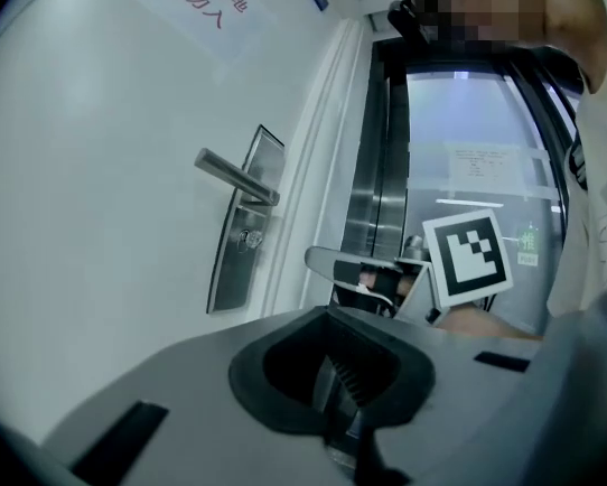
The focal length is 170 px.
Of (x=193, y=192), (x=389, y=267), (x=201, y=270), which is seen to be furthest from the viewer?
(x=201, y=270)

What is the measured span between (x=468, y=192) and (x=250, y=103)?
780 millimetres

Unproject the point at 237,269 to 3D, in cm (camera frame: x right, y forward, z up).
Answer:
(-11.0, 27.8, -4.5)

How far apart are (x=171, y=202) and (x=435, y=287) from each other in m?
0.29

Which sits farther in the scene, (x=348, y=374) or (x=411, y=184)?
(x=411, y=184)

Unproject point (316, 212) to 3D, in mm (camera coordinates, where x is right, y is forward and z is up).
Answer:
(28, 369, 69)

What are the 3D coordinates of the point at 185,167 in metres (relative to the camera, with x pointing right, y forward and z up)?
(-0.161, 0.192, 0.097)

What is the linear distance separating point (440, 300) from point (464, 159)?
2.611 feet

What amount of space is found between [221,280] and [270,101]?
34.1 centimetres

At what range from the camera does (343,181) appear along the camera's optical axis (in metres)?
0.52

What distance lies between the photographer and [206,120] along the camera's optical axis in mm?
193

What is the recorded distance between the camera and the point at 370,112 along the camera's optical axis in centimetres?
64.8

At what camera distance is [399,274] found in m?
0.12

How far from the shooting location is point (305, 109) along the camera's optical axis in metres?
0.34

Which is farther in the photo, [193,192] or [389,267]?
[193,192]

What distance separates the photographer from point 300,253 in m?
0.35

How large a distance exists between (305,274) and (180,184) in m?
0.28

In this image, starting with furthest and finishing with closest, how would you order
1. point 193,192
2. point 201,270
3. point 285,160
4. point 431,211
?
point 431,211
point 285,160
point 201,270
point 193,192

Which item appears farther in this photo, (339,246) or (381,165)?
(381,165)

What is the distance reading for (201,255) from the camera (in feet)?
0.77

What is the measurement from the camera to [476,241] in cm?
8.7

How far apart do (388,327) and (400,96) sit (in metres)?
1.16

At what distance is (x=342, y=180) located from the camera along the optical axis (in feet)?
1.69
